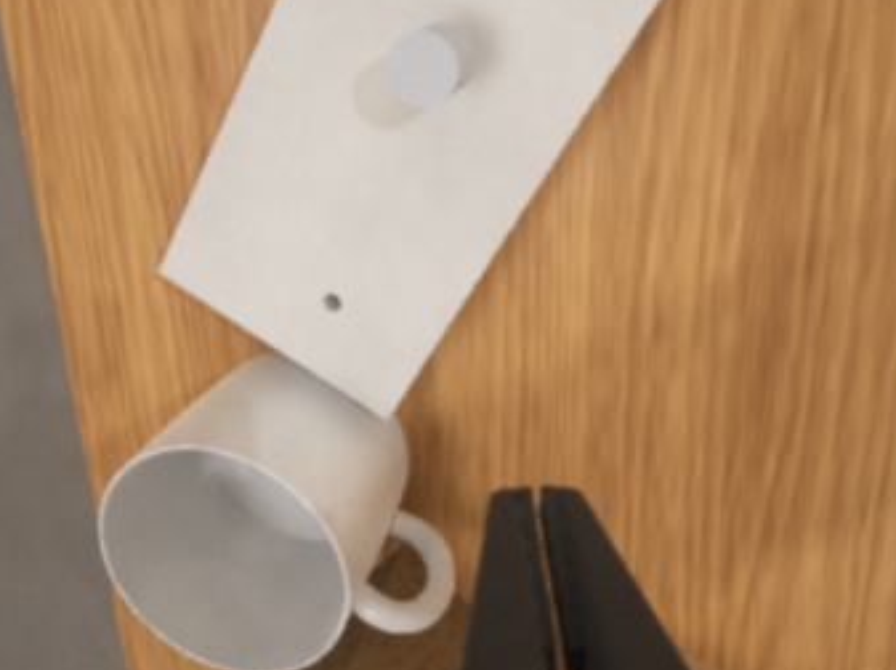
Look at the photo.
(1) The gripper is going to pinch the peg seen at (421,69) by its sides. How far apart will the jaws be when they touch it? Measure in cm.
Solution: 2.1
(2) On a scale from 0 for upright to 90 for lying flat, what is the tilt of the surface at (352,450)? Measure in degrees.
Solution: 2
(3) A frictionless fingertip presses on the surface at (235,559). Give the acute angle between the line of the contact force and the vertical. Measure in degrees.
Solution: 88
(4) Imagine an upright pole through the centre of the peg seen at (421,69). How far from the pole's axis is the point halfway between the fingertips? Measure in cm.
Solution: 6.2
